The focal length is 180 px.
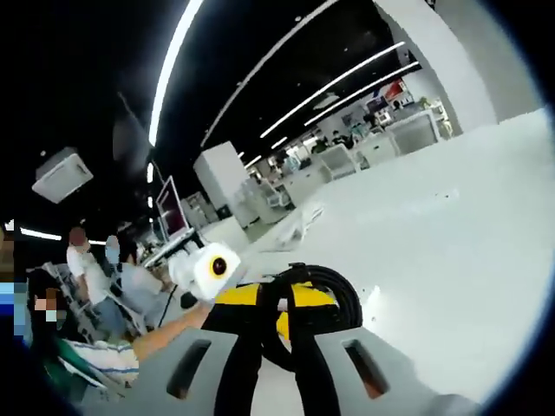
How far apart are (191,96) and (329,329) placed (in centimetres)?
337.9

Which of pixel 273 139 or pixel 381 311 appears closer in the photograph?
pixel 381 311

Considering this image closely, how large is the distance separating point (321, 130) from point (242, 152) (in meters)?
2.533

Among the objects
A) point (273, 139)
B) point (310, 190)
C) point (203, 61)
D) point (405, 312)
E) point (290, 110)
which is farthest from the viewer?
point (273, 139)

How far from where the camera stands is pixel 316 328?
0.223 ft

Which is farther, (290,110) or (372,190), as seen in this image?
(290,110)

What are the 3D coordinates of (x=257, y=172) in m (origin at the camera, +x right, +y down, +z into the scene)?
(-0.564, -1.066, 5.454)

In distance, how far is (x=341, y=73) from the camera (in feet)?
11.276

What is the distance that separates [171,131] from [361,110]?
4582 mm

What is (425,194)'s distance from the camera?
358 millimetres

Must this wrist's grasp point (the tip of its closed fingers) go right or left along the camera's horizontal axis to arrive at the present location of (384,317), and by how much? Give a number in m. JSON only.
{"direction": "right", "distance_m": 0.133}

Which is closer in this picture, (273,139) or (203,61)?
(203,61)

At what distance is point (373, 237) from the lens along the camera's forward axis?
35.6cm

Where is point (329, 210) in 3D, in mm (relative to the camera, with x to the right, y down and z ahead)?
(205, 7, 691)

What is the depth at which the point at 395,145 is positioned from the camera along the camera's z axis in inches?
46.38

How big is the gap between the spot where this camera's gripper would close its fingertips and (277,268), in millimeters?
358

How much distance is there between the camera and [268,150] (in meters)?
5.527

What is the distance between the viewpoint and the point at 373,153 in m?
1.978

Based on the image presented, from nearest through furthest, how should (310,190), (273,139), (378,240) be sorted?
(378,240)
(310,190)
(273,139)

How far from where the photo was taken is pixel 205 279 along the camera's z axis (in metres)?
0.232

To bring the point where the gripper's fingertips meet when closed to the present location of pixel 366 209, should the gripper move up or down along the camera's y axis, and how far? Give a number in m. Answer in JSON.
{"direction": "up", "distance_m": 0.053}

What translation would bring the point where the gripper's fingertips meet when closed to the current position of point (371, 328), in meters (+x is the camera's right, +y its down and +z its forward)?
(0.112, 0.100, 0.049)

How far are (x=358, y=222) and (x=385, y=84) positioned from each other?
565.0 cm

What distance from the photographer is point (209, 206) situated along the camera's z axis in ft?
17.435

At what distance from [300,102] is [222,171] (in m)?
2.764

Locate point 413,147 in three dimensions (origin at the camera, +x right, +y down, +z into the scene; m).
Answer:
(1.073, -0.475, 1.090)

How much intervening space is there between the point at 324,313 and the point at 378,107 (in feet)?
17.899
